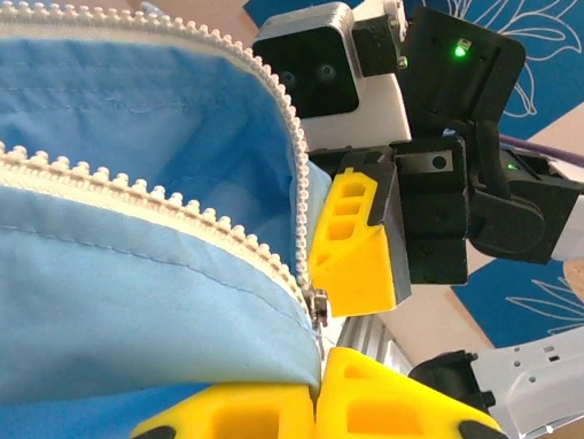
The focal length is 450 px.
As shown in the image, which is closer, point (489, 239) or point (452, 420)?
point (452, 420)

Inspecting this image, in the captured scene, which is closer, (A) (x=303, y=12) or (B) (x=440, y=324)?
(A) (x=303, y=12)

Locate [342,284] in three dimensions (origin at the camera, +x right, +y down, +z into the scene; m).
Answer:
(0.017, 0.022, 0.153)

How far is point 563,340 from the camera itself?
0.376 m

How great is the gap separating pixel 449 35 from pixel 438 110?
0.041m

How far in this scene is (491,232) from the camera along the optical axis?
0.859 feet

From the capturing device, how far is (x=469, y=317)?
0.706m

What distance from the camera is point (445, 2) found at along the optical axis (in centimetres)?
60.0

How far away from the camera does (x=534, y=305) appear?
2.198 feet

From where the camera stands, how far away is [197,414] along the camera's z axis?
6.9cm

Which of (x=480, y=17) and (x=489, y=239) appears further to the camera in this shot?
(x=480, y=17)

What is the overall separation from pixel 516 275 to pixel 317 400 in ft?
2.247

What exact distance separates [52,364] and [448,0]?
666 mm

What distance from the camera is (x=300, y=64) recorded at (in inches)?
7.41

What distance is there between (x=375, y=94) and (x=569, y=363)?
0.303 meters

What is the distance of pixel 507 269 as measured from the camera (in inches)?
26.34

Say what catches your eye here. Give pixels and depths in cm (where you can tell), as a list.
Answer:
- whitish zipper strip (116, 194): 6.7 cm
- metal slider (317, 302)

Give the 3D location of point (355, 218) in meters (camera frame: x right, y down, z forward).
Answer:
(0.023, 0.000, 0.162)
